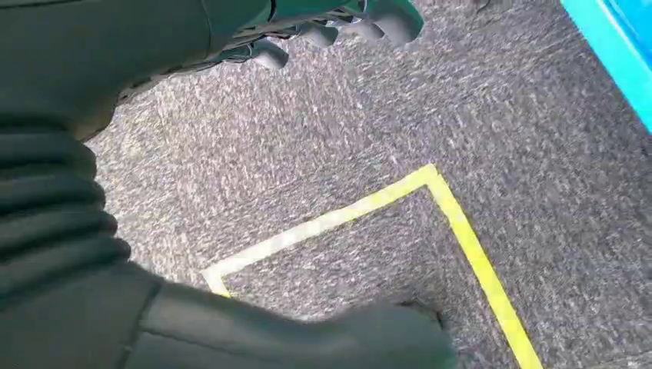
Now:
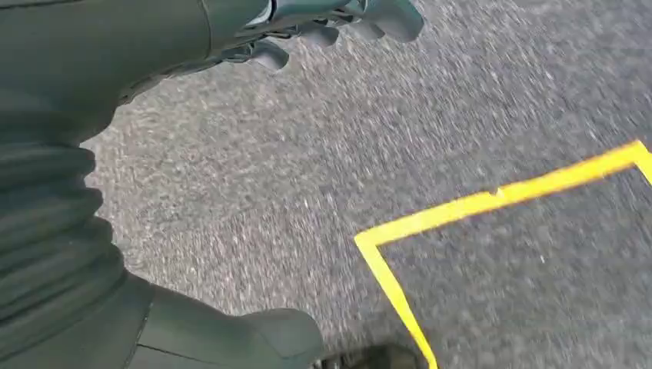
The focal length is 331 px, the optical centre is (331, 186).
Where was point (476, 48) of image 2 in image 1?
out of view
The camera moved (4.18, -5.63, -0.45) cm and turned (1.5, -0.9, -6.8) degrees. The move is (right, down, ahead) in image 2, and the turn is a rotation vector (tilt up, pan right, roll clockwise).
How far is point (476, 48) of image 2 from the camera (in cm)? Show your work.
In image 1: out of view, so can't triangulate
Estimated depth ≈ 57.9 cm
